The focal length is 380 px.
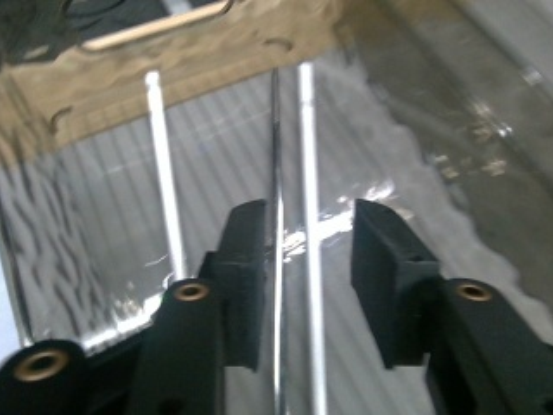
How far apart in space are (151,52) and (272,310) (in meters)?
0.156

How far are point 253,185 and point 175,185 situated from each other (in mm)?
40

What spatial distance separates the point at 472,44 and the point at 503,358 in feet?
0.461

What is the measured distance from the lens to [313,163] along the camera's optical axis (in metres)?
0.201

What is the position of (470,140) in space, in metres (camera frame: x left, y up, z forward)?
(-0.088, 0.030, 0.169)

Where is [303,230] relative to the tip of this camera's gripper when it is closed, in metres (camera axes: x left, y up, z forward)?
(-0.004, -0.004, 0.072)

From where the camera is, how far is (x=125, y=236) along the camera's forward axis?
0.182m

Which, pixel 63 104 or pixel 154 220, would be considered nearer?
pixel 154 220

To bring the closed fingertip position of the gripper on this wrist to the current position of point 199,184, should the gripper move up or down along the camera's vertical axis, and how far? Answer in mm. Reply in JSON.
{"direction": "up", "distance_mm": 20}

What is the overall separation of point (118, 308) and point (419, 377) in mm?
135

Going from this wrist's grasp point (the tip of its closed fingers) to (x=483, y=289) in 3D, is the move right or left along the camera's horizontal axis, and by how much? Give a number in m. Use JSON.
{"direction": "right", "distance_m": 0.029}

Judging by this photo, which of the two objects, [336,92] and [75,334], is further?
[336,92]

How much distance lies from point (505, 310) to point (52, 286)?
0.121 m

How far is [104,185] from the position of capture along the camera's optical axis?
193 mm

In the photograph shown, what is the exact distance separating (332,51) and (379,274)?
0.567 feet

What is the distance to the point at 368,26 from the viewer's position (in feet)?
0.641

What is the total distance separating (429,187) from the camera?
19.0 cm

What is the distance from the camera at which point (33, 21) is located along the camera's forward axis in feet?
0.550

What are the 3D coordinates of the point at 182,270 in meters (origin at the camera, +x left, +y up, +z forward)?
(0.044, -0.030, 0.176)

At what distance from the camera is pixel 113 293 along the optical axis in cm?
17.1

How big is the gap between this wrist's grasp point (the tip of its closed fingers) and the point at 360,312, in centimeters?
7.5

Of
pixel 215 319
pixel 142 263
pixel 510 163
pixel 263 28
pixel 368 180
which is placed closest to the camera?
pixel 215 319

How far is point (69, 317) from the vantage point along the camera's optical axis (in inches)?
4.67

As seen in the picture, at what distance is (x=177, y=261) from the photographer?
0.177 meters

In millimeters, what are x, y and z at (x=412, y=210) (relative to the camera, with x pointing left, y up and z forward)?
(-69, -1, 190)

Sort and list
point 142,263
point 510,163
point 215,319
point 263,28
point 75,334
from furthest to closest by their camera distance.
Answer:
point 263,28, point 142,263, point 510,163, point 75,334, point 215,319

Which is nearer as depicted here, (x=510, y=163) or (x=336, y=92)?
(x=510, y=163)
